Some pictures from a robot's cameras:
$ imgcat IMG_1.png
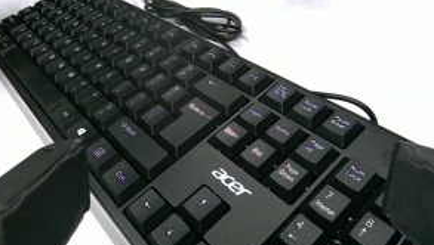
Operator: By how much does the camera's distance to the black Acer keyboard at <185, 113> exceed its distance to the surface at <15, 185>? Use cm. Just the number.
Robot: 12.7
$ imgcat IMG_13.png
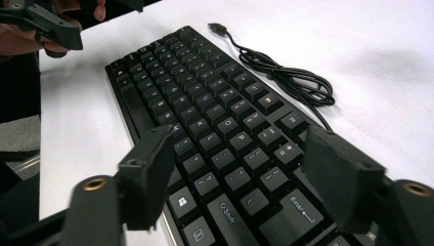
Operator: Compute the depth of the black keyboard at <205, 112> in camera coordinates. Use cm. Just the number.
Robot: 19.7
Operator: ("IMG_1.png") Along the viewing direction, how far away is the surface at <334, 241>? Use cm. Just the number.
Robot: 13.3
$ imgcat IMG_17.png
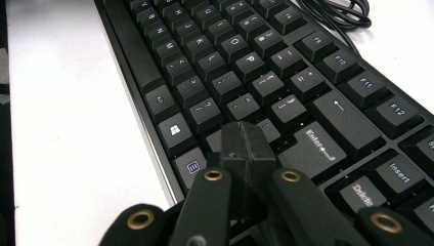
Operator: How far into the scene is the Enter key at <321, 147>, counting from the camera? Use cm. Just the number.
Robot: 10.5
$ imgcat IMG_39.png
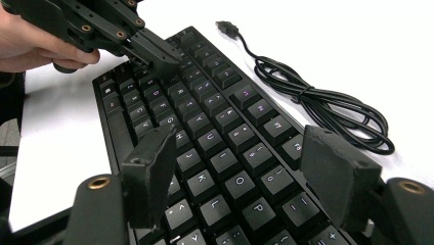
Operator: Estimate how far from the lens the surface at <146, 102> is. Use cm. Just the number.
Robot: 19.7
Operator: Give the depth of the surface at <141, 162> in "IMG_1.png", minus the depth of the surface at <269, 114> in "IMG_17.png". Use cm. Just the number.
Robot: 5.1
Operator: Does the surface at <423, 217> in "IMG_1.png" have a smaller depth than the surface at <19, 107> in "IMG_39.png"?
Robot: Yes.
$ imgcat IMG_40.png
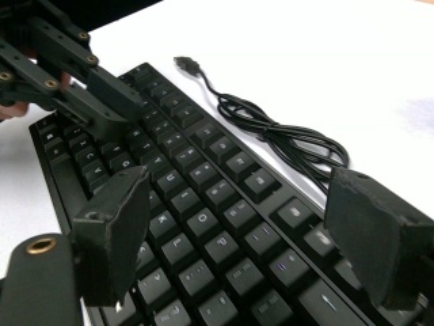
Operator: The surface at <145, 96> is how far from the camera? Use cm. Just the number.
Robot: 25.7
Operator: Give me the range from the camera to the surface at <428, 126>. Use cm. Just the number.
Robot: 20.8
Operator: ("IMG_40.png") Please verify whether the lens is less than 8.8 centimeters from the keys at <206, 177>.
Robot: No.
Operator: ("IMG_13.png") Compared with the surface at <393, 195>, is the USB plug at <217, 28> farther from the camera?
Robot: Yes.
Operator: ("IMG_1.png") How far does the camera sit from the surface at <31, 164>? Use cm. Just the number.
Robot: 7.1
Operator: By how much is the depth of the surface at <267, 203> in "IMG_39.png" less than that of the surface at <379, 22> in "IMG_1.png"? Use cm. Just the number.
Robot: 14.2
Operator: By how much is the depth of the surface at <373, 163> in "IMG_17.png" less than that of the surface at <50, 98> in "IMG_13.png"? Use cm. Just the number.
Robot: 19.1
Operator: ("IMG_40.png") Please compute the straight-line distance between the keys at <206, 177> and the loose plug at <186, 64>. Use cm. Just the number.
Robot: 16.0
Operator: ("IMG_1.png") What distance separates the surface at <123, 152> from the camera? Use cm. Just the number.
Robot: 18.1
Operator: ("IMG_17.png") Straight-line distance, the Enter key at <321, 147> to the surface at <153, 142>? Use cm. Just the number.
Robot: 8.7
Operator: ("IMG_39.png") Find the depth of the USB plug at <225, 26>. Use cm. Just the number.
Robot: 25.5
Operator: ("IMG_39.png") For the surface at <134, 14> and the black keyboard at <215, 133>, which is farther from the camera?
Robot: surface at <134, 14>
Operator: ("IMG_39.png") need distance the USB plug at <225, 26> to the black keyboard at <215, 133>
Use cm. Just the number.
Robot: 15.6
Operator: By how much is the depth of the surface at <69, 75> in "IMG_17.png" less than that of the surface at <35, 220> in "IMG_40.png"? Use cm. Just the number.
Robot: 2.8
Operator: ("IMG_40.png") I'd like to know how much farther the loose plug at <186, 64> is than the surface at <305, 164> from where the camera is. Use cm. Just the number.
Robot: 10.9
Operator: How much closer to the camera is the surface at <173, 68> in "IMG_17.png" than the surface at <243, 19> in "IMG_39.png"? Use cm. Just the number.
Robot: 13.1
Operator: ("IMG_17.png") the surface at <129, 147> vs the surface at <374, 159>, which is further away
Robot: surface at <129, 147>
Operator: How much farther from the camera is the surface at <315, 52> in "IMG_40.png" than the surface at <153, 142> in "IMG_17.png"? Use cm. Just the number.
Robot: 16.5
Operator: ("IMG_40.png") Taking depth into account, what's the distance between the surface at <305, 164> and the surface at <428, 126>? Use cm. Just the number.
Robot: 9.6
